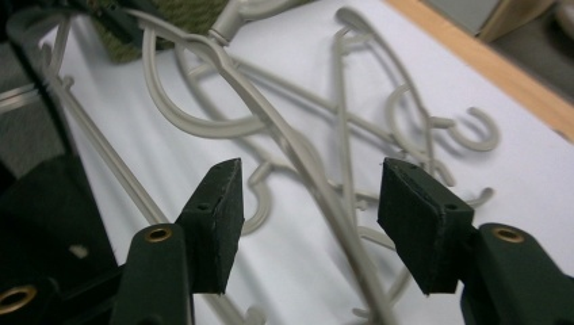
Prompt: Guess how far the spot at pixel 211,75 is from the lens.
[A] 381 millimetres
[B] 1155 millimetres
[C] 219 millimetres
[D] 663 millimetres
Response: A

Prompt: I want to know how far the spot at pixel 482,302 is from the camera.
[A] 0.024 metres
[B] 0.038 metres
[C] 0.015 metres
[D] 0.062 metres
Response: D

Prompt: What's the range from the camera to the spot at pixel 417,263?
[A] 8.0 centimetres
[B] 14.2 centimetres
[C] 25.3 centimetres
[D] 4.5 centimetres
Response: A

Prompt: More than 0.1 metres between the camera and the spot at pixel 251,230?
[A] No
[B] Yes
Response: B

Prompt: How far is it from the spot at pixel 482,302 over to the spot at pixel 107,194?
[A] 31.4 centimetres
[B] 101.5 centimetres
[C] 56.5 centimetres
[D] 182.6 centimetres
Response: A

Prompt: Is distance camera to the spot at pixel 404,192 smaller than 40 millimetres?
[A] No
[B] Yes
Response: A

